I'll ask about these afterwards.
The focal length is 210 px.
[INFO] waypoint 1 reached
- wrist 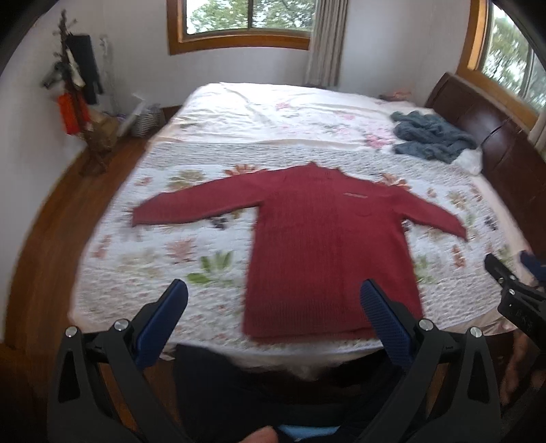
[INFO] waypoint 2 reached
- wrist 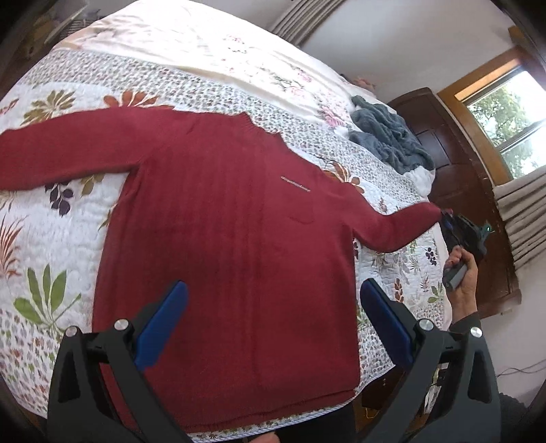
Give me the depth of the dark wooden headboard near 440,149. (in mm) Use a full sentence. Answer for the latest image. The scene depth at the dark wooden headboard near 440,149 is 1073 mm.
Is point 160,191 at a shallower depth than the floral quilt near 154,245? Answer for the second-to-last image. no
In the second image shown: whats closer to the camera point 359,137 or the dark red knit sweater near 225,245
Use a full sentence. Comparing how far point 359,137 and the dark red knit sweater near 225,245 are from the camera, the nearer is the dark red knit sweater near 225,245.
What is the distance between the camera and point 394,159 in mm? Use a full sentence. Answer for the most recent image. The scene depth at point 394,159 is 903 mm.
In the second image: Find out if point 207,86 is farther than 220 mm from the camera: yes
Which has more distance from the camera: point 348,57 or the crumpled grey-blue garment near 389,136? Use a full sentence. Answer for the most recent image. Comparing point 348,57 and the crumpled grey-blue garment near 389,136, the more distant object is point 348,57.
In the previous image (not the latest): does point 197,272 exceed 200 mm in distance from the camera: yes
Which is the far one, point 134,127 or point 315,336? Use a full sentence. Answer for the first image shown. Checking point 134,127 against point 315,336, the farther from the camera turns out to be point 134,127.
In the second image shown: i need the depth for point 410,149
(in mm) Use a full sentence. The distance between the camera and point 410,149 comes out to 976 mm.
